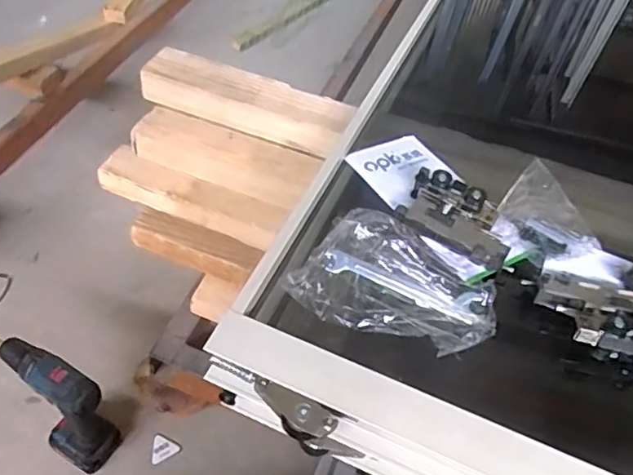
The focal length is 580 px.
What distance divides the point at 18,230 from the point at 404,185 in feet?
3.029

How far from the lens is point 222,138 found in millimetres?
662

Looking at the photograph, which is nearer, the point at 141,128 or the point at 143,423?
the point at 141,128

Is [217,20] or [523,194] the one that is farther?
[217,20]

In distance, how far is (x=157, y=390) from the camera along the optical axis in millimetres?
885

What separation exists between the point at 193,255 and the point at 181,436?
0.338 meters

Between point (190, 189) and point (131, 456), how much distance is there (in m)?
0.454

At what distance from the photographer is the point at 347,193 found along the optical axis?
0.571 m

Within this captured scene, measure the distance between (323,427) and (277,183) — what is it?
0.376 m

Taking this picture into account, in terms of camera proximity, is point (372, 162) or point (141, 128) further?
point (141, 128)

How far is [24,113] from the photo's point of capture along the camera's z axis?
3.610 ft

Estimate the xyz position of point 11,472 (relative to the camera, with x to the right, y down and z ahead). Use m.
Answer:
(-0.462, 0.356, 0.851)

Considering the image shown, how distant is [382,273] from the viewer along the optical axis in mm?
411

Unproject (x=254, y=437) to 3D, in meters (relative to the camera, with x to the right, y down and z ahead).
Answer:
(-0.096, 0.311, 0.894)

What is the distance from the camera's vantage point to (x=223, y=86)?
606 mm

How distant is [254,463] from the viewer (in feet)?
2.854

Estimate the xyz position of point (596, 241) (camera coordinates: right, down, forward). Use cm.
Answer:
(21.9, 0.4, 46.9)

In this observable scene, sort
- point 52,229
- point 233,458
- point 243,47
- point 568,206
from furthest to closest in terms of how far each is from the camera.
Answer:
point 243,47 > point 52,229 > point 233,458 > point 568,206

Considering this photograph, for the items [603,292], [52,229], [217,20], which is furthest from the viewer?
[217,20]

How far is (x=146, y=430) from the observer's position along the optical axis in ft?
2.981

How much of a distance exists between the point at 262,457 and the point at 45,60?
900 millimetres

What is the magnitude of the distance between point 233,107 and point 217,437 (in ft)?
1.791

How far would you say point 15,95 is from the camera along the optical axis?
59.52 inches
